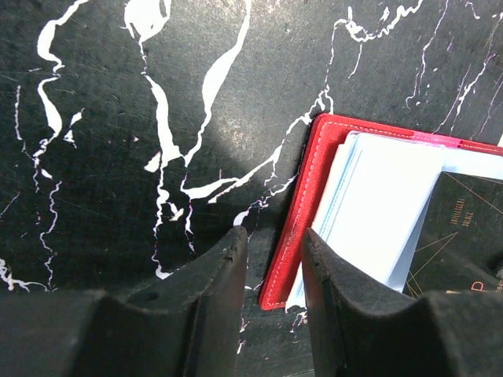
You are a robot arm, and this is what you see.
How far forward must the end effector still travel before its fingertips come level with the red card holder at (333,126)?
=> 1.2 inches
State the lateral offset of the red card holder with respect to the gripper tips.
=> 1.0 inches right
